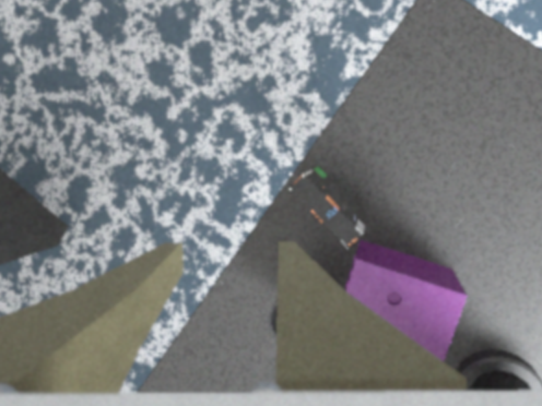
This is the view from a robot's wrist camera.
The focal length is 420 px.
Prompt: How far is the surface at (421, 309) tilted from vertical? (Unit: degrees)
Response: around 90 degrees

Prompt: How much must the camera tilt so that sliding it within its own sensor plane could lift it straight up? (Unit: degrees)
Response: around 73 degrees

